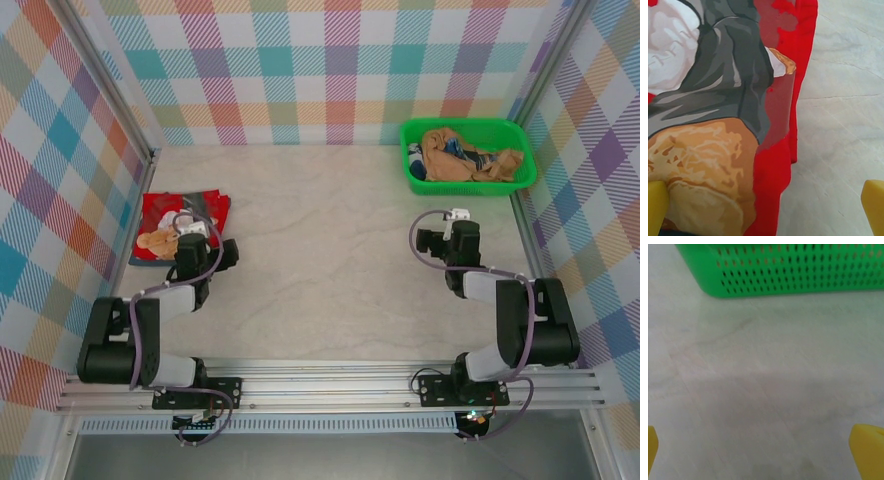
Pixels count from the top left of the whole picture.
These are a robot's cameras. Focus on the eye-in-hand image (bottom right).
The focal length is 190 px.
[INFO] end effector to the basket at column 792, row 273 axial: 14.7 cm
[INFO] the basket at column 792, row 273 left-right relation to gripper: right
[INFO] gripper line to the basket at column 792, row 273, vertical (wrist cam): 6.8 cm up
